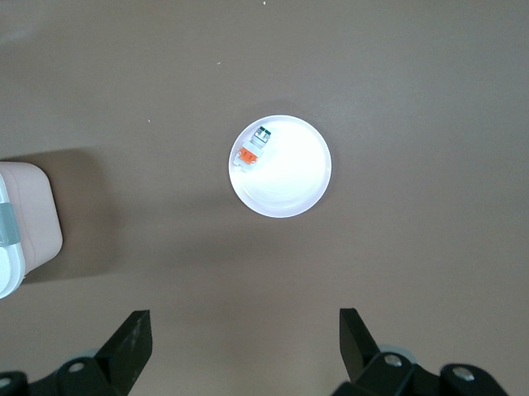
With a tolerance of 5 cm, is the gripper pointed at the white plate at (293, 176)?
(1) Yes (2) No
2
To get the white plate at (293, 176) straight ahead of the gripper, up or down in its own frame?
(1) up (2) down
1
